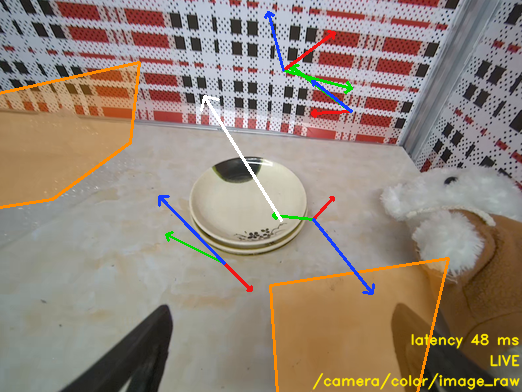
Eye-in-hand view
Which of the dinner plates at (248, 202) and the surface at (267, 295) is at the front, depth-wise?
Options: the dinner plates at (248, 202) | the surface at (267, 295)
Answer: the surface at (267, 295)
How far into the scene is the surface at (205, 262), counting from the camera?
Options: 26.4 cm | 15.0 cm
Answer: 26.4 cm
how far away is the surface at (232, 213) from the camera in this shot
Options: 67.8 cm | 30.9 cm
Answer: 30.9 cm
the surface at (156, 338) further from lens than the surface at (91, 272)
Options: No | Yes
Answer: No
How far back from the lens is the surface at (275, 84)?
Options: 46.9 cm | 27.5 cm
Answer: 46.9 cm
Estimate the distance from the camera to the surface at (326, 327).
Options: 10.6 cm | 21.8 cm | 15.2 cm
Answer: 21.8 cm
